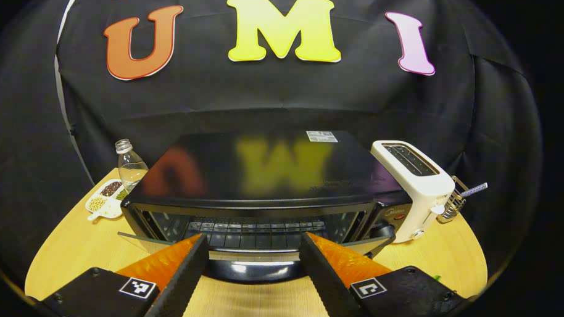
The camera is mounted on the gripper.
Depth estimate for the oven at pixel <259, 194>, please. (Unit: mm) 184 mm.
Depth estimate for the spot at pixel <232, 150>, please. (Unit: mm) 269 mm.
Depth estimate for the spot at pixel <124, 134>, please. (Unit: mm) 532 mm.
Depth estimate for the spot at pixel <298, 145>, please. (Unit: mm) 283 mm.
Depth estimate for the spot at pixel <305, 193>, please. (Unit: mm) 186 mm.
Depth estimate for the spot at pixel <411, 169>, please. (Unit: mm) 296 mm.
